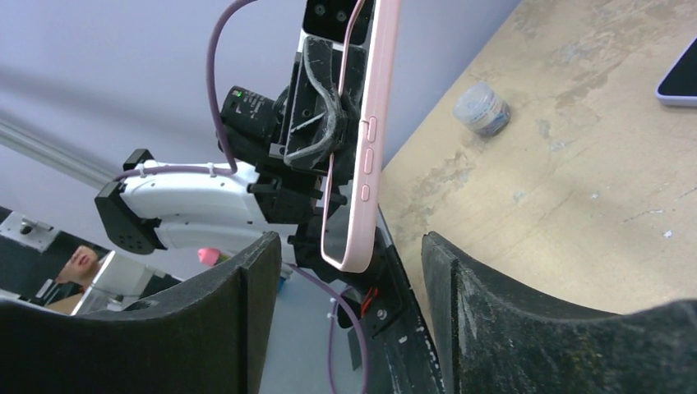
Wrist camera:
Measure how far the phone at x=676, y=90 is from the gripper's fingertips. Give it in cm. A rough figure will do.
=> 33 cm
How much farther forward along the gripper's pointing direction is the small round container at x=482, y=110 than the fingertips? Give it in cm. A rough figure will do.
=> 31 cm
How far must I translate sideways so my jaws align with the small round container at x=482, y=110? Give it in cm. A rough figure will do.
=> right by 17 cm
